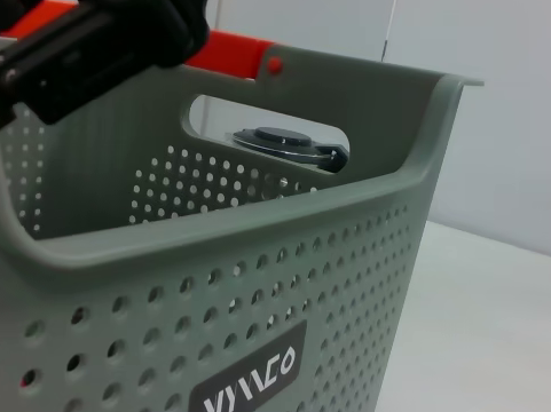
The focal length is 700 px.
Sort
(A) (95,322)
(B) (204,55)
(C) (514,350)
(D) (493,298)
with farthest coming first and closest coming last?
(D) (493,298)
(C) (514,350)
(B) (204,55)
(A) (95,322)

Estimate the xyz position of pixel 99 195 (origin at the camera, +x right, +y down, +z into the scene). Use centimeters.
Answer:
(-11.2, -0.7, 44.3)

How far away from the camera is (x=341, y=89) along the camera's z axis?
370 mm

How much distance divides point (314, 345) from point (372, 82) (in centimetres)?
17.3

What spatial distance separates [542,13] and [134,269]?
79.7 cm

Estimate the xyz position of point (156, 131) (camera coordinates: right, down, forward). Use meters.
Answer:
(-0.074, -0.046, 0.433)

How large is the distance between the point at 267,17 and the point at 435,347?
600 mm

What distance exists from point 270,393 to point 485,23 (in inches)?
29.50

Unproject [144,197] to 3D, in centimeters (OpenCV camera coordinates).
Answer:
(-8.3, -0.5, 44.1)

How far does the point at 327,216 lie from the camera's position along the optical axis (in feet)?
0.689

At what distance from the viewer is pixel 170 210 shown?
0.434 m

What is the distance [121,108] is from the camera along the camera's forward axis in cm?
43.5

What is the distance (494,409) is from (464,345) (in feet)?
0.299

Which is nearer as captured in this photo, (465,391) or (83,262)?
(83,262)

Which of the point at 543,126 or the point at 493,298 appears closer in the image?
the point at 493,298

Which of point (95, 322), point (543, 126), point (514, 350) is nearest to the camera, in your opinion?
point (95, 322)

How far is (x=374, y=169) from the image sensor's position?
0.362 meters

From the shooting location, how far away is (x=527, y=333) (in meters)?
0.569

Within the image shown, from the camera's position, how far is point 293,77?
15.28 inches

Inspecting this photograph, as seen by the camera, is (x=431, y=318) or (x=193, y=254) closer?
(x=193, y=254)

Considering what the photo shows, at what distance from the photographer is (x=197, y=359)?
170 millimetres

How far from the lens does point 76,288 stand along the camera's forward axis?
5.11 inches

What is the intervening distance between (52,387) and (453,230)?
0.780 metres
